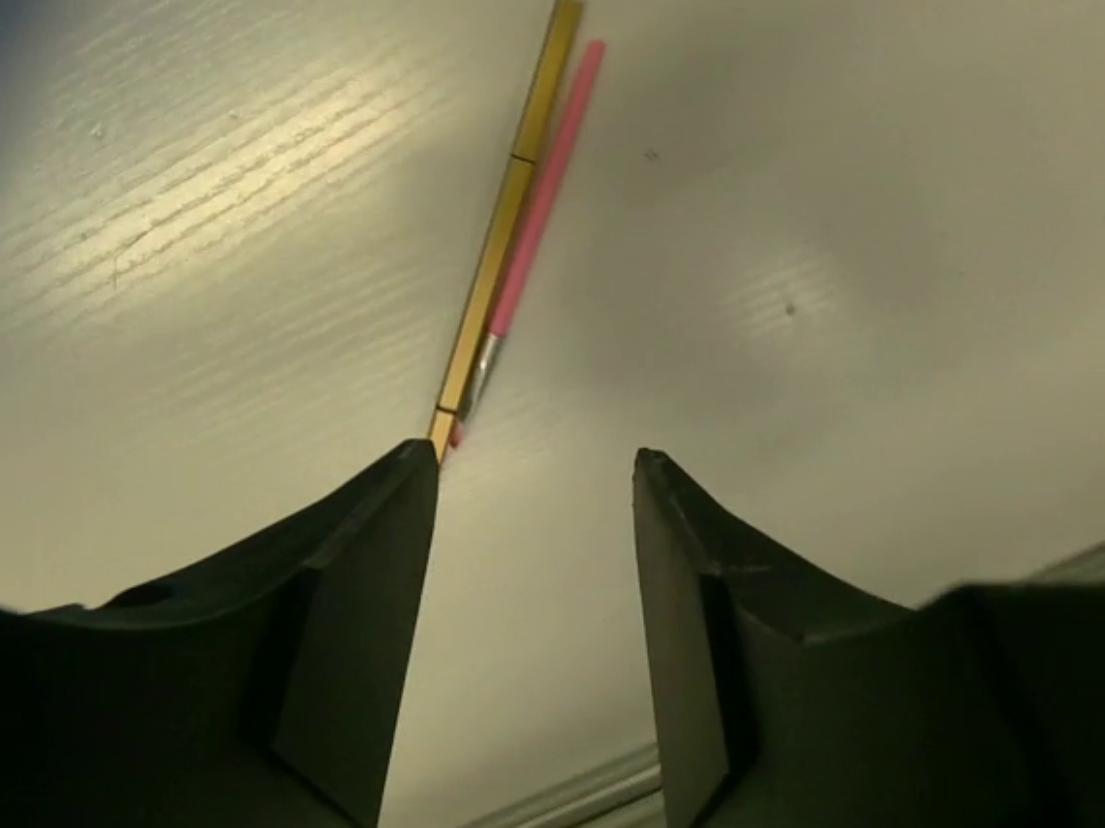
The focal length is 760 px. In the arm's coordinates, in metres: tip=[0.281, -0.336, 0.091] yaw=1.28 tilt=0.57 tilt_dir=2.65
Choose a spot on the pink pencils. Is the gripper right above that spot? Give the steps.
Pink pencils: at (543, 196)
Spot straight below the gripper: (508, 352)
Error right in the image ≈ 0.010 m
Error up in the image ≈ 0.044 m
Image right, in the arm's axes = (cos(yaw), sin(yaw)) = (cos(1.28), sin(1.28)) = (0.287, 0.958)
Image up, in the arm's axes = (-sin(yaw), cos(yaw)) = (-0.958, 0.287)
Move = error right · image right + error up · image up = 0.010 · (0.287, 0.958) + 0.044 · (-0.958, 0.287) = (-0.039, 0.022) m
Target = tip + move = (0.281, -0.336) + (-0.039, 0.022) = (0.242, -0.314) m
Distance to move = √((-0.039)² + 0.022²) = 0.045 m
Lined up (within 0.02 m)? 0.045 ≥ 0.02, so no
